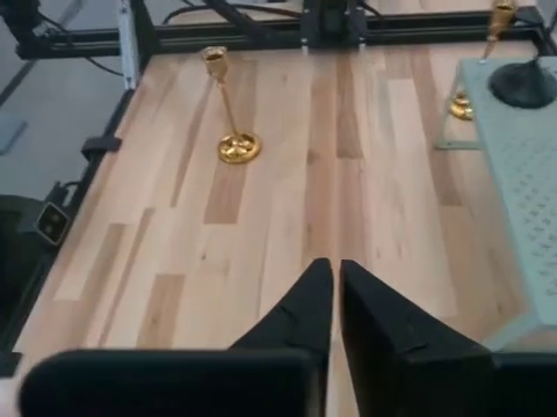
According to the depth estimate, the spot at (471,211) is 469 mm from the camera.
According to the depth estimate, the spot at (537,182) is 321 mm from the camera.
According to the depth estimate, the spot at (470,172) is 504 mm from the camera.
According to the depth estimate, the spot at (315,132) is 584 mm from the camera.
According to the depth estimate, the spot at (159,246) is 496 mm from the camera.
